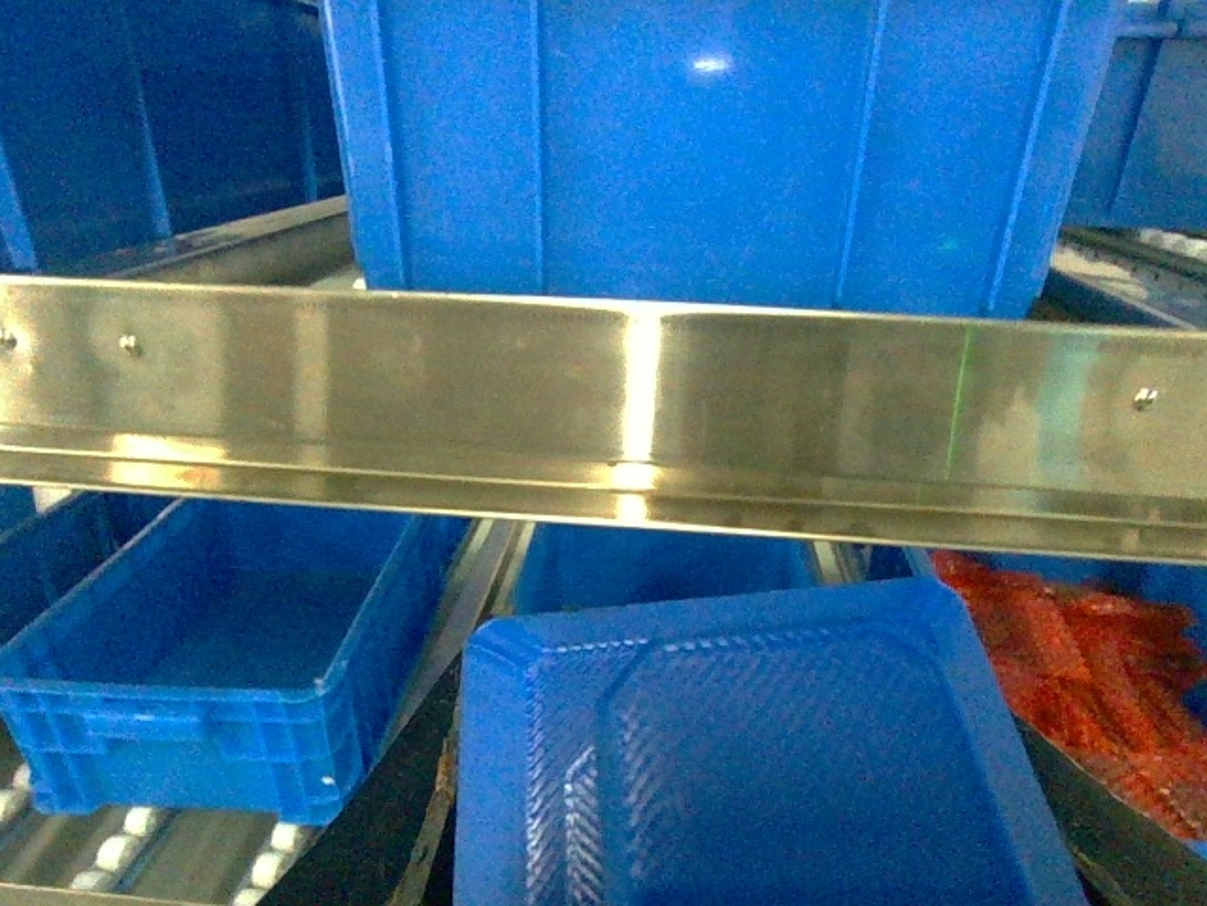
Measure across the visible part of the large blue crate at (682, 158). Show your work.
Physical size: about 30.4 cm
Edge pixels: (347, 158), (1075, 158)
Size in pixels = 1075 - 347 = 728 px
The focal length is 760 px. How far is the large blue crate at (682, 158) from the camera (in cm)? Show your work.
Depth = focal length * physical size / size in pixels = 760 * 30.4 / 728 = 31.7 cm
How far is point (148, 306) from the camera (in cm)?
31.0
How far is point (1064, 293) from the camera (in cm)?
36.0
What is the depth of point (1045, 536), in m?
0.329
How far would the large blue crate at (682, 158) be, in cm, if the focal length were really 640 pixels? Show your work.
Depth = focal length * physical size / size in pixels = 640 * 30.4 / 728 = 26.7 cm
